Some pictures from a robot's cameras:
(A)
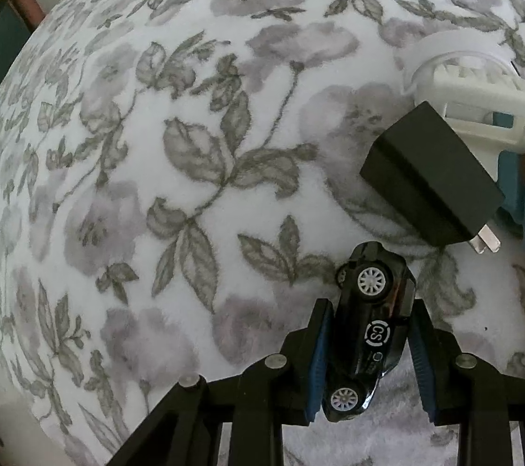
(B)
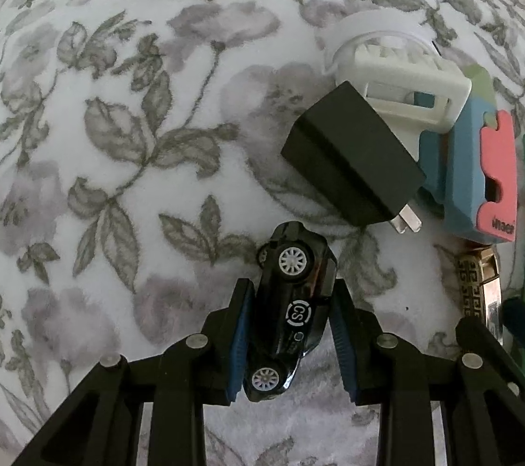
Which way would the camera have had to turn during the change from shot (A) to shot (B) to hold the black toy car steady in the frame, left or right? Left.
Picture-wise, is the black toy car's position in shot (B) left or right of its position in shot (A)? Left.
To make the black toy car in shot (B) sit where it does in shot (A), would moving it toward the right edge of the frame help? Yes.
